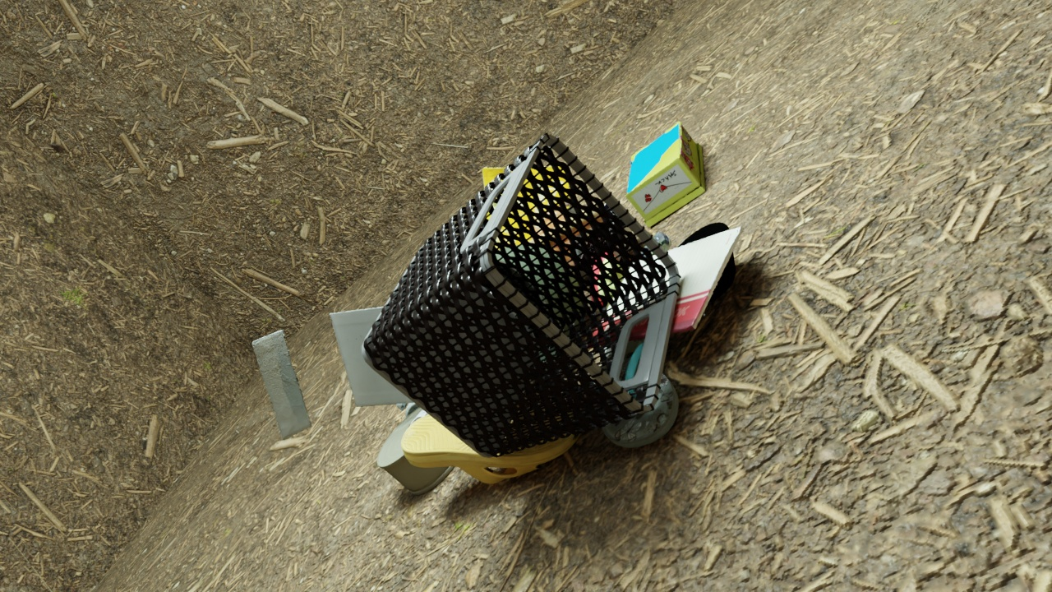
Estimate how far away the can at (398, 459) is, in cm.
118.2
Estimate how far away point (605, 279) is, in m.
1.151
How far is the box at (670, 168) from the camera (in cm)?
135.9
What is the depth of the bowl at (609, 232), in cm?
127.0
